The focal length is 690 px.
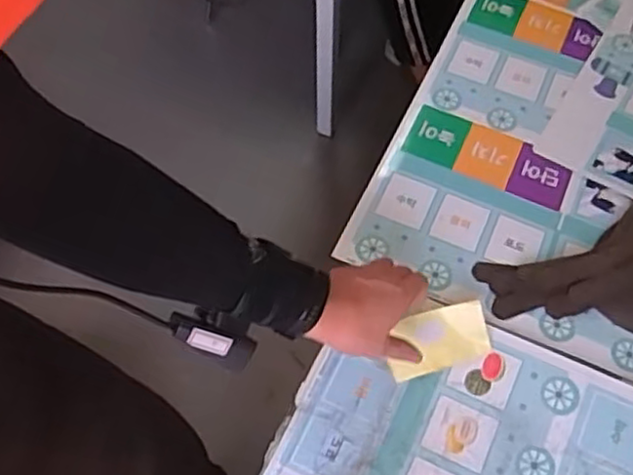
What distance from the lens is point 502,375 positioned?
28.21 inches

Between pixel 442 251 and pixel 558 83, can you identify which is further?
pixel 558 83

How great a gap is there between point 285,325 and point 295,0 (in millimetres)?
1443

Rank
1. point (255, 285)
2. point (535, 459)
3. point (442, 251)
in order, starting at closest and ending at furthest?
point (255, 285) → point (535, 459) → point (442, 251)

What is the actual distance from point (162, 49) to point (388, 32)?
72.3 cm

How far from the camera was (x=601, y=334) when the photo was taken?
748 mm

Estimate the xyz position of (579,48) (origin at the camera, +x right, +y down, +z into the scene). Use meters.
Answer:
(0.386, -0.277, 0.985)

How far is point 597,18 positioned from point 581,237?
40.5 centimetres

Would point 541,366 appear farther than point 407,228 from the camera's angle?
No

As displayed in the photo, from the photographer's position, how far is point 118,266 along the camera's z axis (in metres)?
0.497

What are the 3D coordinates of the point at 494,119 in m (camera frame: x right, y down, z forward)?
(0.239, -0.158, 0.908)

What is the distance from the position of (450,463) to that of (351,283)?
22.6 cm

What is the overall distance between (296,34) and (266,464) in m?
1.430

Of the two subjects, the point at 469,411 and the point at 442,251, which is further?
the point at 442,251

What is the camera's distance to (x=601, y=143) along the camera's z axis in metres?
0.893

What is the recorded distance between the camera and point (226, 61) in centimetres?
200.7

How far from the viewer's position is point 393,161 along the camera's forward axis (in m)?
0.862

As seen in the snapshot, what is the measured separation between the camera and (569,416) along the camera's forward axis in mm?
700

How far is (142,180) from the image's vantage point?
476 millimetres

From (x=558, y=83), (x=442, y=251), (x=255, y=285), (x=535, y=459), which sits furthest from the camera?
(x=558, y=83)

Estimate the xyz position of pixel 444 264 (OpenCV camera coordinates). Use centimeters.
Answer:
(14.8, 3.2, 78.6)

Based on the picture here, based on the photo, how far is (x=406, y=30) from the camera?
1.696 m

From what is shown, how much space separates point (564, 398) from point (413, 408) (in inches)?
6.30
